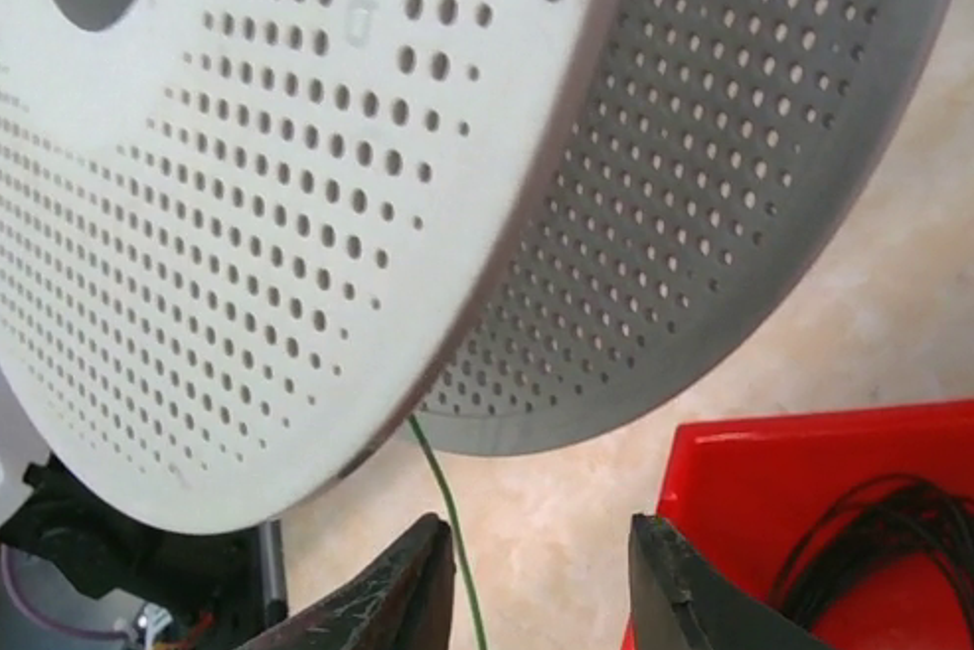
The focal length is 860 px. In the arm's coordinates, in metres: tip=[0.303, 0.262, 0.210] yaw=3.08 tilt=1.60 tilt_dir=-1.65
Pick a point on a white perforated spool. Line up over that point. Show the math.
White perforated spool: at (243, 170)
Where the gripper would land: (544, 530)
Error right in the picture ≈ 0.010 m, after correcting for the viewing angle (in raw pixels, the point is left of the landing spot)
Error up in the picture ≈ 0.002 m
Picture right, in the arm's axes = (cos(yaw), sin(yaw)) = (cos(3.08), sin(3.08)) = (-0.998, 0.062)
Picture up, in the arm's axes = (-sin(yaw), cos(yaw)) = (-0.062, -0.998)
Move = error right × picture right + error up × picture up = 0.010 × (-0.998, 0.062) + 0.002 × (-0.062, -0.998) = (-0.010, -0.001) m
Target = tip + move = (0.303, 0.262) + (-0.010, -0.001) = (0.293, 0.261) m
Length of the move = √((-0.010)² + (-0.001)²) = 0.010 m
Lined up to begin with (within 0.02 m)? 0.010 < 0.02, so yes
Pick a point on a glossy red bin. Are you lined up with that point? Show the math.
Glossy red bin: at (755, 471)
Where the gripper would land: (544, 530)
Error right in the picture ≈ -0.001 m
Error up in the picture ≈ 0.097 m
Picture right, in the arm's axes = (cos(yaw), sin(yaw)) = (cos(3.08), sin(3.08)) = (-0.998, 0.062)
Picture up, in the arm's axes = (-sin(yaw), cos(yaw)) = (-0.062, -0.998)
Move = error right × picture right + error up × picture up = -0.001 × (-0.998, 0.062) + 0.097 × (-0.062, -0.998) = (-0.005, -0.097) m
Target = tip + move = (0.303, 0.262) + (-0.005, -0.097) = (0.298, 0.165) m
Length of the move = √((-0.005)² + (-0.097)²) = 0.097 m
Lined up (within 0.02 m)? 0.097 ≥ 0.02, so no
